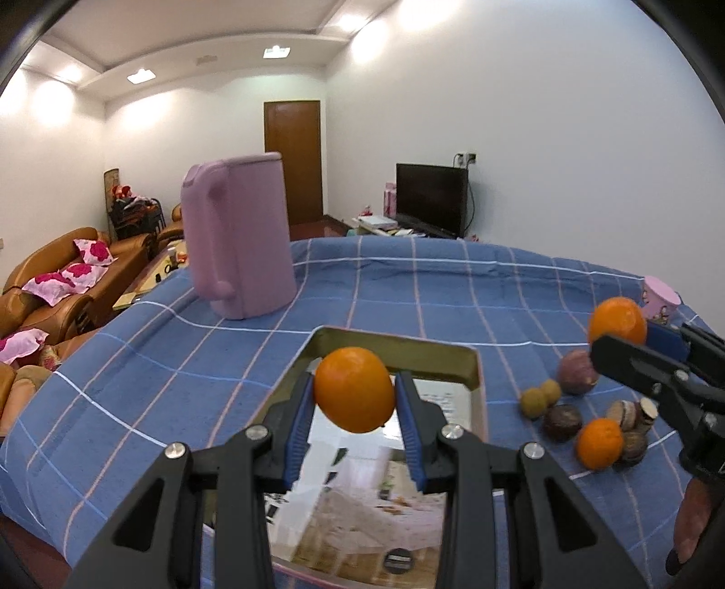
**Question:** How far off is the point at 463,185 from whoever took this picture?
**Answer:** roughly 56.8 inches

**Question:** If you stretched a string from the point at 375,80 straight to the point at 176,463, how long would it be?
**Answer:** roughly 125.5 inches

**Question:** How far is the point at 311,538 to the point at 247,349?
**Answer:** roughly 8.6 inches

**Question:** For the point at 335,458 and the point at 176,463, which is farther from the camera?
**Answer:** the point at 335,458

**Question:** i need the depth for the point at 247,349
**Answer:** roughly 11.7 inches

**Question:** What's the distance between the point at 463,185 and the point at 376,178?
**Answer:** roughly 57.8 inches

